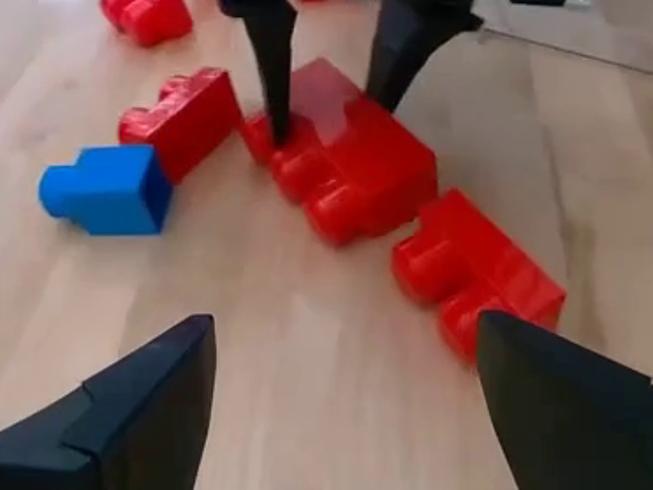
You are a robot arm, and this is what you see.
Please report the distance between the lens and the small blue block at (108,193). Reply in plain English. Seen from the camera, the small blue block at (108,193) lies at a depth of 10.3 inches.
Determine the physical width of the small blue block at (108,193). Reply in plain English. The estimated width of the small blue block at (108,193) is 1.7 inches.
Along whichever side is longest, how long is the small blue block at (108,193)? Reply in plain English. The overall length of the small blue block at (108,193) works out to 2.5 inches.
